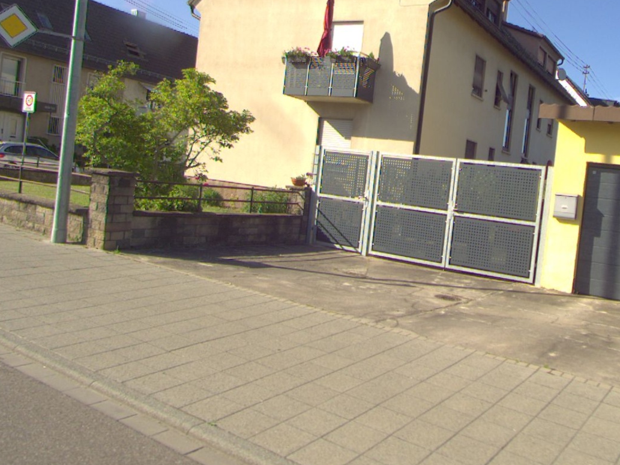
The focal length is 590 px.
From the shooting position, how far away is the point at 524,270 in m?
9.87

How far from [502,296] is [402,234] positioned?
292 centimetres

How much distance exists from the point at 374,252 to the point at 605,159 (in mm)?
4740

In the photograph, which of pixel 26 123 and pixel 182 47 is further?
pixel 182 47

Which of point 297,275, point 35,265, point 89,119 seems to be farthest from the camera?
point 89,119

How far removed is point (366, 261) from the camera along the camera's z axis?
1105 cm

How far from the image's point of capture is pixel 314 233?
12.5 metres

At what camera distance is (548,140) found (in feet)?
89.2

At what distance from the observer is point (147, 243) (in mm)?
9571

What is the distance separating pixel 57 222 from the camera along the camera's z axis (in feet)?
29.9

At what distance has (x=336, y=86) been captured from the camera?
16.2 metres

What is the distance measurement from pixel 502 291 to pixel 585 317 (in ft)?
5.37

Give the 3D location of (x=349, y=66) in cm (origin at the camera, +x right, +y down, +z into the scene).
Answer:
(117, -469, 1715)

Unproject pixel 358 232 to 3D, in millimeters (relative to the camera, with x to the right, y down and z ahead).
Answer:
(984, 3, 11775)

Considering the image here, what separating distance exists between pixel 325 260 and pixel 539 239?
3.94 meters

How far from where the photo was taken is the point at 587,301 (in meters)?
8.73

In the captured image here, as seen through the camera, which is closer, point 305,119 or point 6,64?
point 305,119

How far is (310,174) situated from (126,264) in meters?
7.03

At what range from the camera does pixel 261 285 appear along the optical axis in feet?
25.0

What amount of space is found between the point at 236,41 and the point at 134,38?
24.7 meters

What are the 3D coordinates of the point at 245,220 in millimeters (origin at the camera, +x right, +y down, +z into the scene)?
(-1130, -221, 11184)

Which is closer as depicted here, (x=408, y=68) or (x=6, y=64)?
(x=408, y=68)

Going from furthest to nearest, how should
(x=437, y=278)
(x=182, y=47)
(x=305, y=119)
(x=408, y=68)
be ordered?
(x=182, y=47) → (x=305, y=119) → (x=408, y=68) → (x=437, y=278)
